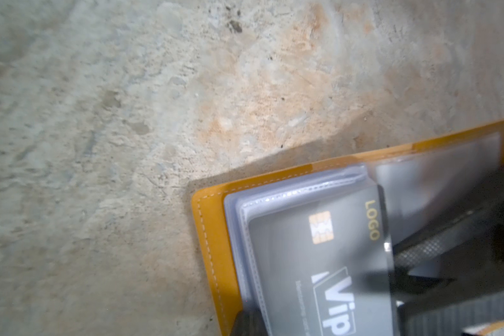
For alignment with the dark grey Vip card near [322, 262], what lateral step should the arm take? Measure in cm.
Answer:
Just about 3.0 centimeters to the right.
